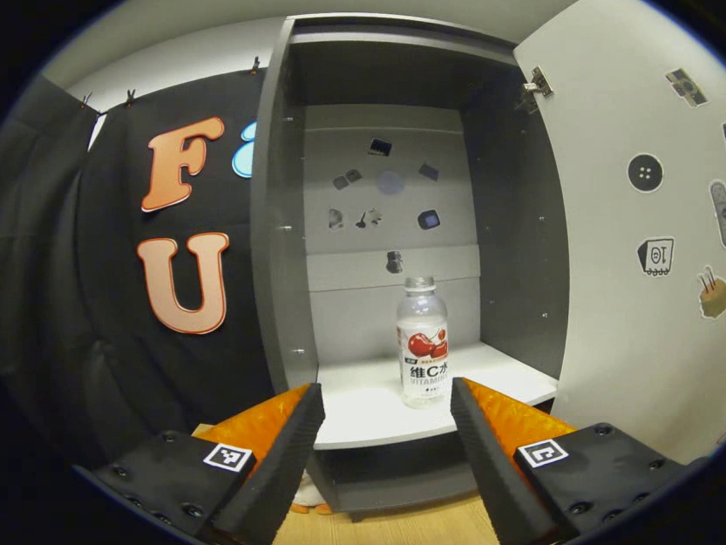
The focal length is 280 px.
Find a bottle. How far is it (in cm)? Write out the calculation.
Location: (421, 310)
Endpoints: (397, 343), (447, 341)
Size in the image = √((447 − 397)² + (343 − 341)²) = 50 px
Actual size ≈ 6.2 cm
Distance = focal length × actual size / size in the image = 280 × 6.2 / 50 = 34.7 cm
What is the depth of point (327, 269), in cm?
51.4
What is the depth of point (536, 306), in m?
0.384
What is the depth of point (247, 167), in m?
0.667
